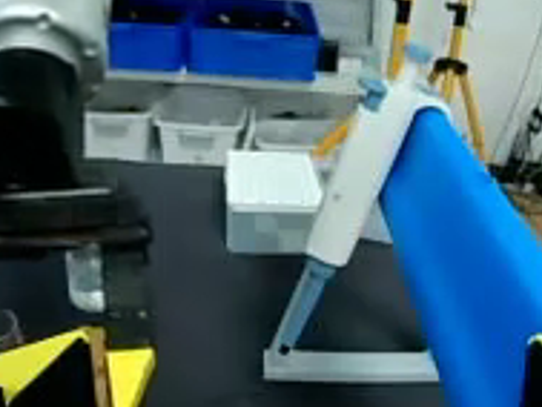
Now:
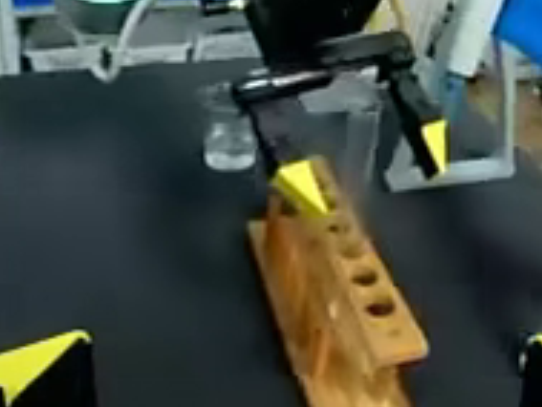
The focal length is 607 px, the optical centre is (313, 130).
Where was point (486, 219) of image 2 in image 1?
out of view
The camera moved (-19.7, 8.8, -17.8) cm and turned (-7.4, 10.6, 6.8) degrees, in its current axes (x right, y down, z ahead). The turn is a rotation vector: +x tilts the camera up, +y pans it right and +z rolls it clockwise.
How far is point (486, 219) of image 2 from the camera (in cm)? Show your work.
Match in image 1: out of view, so can't triangulate
Depth: about 63.1 cm
